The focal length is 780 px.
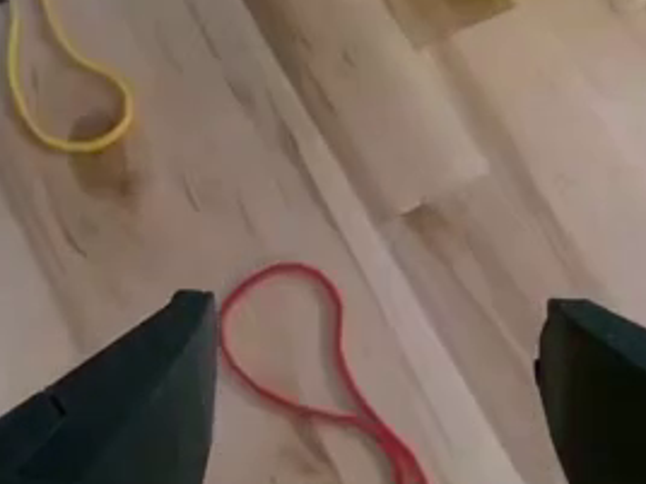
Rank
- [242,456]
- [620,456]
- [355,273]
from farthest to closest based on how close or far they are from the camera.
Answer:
[355,273] → [242,456] → [620,456]

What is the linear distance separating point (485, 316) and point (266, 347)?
0.06 meters

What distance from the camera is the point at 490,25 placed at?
0.870 ft

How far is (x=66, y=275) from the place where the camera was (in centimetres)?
22.2

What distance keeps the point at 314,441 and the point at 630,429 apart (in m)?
0.14

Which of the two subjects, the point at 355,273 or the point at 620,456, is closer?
the point at 620,456

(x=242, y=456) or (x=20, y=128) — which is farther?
(x=20, y=128)

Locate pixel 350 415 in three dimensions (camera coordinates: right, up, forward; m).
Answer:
(0.007, -0.047, 0.217)

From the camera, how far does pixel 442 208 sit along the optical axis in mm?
240

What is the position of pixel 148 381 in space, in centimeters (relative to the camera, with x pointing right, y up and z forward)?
(-1.7, -1.4, 7.8)

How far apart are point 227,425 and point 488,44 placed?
0.15m

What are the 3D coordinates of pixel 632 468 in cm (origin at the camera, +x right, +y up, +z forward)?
(3.2, -2.3, 8.2)

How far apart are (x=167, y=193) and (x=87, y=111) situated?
0.04 meters

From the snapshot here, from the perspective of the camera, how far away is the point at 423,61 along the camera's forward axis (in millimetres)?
258

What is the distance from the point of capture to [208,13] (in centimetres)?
25.6

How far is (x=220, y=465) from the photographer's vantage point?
0.686ft

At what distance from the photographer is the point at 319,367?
0.723ft

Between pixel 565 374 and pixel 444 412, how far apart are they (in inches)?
5.00

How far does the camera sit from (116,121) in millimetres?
239

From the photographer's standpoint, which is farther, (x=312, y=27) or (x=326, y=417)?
(x=312, y=27)

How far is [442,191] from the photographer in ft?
0.80

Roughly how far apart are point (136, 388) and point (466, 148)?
18.9 centimetres

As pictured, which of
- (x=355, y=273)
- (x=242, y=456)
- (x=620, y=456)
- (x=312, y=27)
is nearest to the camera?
(x=620, y=456)
